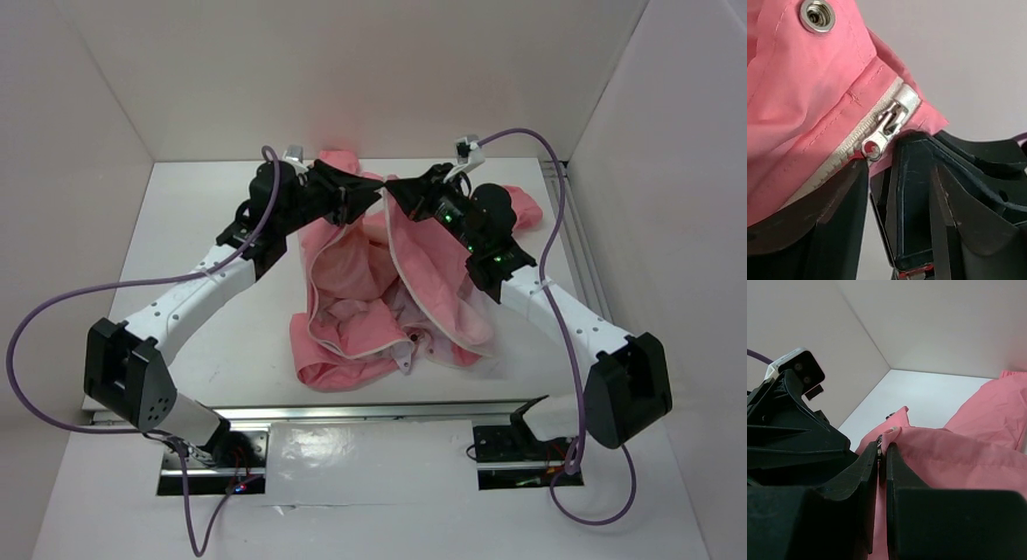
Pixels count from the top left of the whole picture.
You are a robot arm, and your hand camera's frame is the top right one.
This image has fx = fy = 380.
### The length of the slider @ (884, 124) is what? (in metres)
0.030m

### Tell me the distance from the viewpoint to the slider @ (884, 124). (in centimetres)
14.2cm

